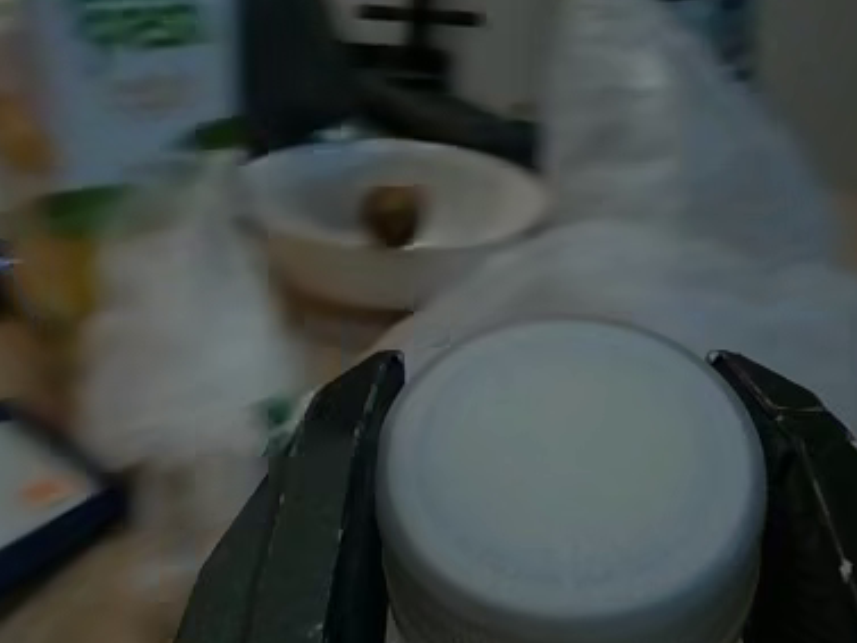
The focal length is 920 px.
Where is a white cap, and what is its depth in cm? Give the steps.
Location: (571, 494)
Opposite edges: (380, 527), (762, 527)
Apparent span = 762 - 380 = 382 px
Actual span: about 3.3 cm
Distance from the camera = focal length * actual span / apparent span = 920 * 3.3 / 382 = 7.9 cm
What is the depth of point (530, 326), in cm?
9.8
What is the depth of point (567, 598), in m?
0.074
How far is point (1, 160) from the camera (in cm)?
35.9
